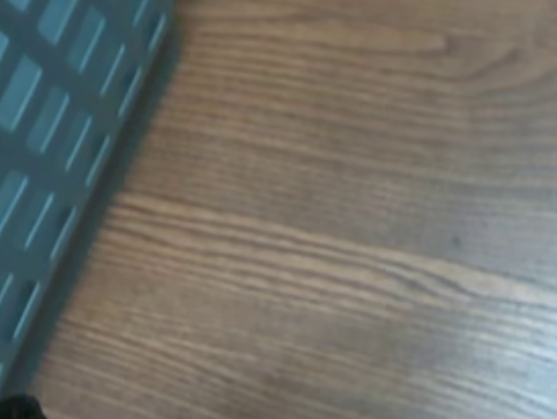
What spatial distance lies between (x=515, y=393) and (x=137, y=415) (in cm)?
17.9

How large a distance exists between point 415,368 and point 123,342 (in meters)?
0.14

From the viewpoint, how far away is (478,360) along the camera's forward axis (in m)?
0.30

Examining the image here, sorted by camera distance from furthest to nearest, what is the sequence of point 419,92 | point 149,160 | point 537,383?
point 149,160 → point 419,92 → point 537,383

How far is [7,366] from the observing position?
0.31 meters

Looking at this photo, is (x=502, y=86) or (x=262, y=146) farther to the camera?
(x=262, y=146)

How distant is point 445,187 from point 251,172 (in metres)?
0.10

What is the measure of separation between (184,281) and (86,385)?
0.223 ft

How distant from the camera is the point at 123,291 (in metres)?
0.35

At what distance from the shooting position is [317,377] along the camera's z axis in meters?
0.32

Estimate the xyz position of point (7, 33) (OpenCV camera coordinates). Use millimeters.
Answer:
(-90, -59, 239)

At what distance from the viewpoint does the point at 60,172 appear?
29.4 cm

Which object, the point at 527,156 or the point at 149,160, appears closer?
the point at 527,156

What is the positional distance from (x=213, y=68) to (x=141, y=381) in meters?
0.17

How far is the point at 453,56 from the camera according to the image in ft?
1.14

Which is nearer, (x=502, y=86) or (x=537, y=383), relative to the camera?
(x=537, y=383)

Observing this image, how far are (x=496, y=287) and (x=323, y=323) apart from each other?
0.09 meters

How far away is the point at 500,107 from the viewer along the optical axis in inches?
13.05

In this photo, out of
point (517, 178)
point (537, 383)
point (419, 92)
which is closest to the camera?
point (537, 383)

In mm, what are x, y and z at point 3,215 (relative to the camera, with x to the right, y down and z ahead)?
(-102, 2, 269)

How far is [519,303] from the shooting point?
0.30 metres

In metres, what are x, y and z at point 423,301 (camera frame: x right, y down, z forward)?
(0.070, 0.044, 0.313)

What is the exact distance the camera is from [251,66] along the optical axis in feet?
1.23
